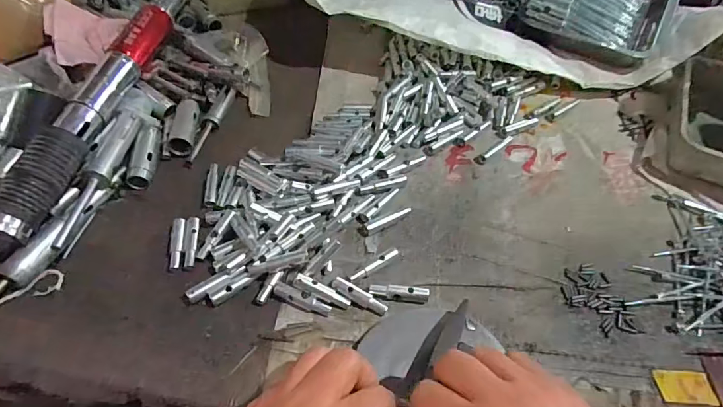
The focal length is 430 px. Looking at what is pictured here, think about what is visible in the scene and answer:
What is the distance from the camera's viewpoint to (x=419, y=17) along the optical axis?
523 millimetres

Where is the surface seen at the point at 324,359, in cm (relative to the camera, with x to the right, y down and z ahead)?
(-2.4, 10.1, 27.6)

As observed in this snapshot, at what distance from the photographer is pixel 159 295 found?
0.360 m

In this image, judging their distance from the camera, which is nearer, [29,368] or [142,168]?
[29,368]

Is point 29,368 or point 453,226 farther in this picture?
point 453,226

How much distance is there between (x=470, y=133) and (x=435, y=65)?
11.2cm

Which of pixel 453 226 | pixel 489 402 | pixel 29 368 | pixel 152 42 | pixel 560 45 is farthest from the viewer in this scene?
pixel 560 45

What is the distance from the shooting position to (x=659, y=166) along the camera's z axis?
1.599 feet

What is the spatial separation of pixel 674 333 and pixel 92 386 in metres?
0.468

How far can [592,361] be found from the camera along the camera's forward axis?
1.128ft

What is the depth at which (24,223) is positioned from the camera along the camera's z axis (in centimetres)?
34.5

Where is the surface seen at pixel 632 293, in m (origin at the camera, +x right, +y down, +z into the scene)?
(0.243, 0.080, 0.384)

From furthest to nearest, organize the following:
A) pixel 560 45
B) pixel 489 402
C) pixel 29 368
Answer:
pixel 560 45
pixel 29 368
pixel 489 402

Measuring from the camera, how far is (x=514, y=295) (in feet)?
1.224

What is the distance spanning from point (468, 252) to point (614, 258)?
0.142 meters

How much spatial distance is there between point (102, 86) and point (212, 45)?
0.536ft

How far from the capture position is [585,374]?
0.336 m

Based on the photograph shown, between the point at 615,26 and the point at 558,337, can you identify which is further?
the point at 615,26

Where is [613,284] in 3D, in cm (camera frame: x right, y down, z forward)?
(22.9, 7.3, 38.8)

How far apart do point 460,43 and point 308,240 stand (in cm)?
32.0

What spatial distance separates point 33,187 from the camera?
13.95 inches

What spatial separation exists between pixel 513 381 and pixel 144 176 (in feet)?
1.221

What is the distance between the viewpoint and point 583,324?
14.25 inches
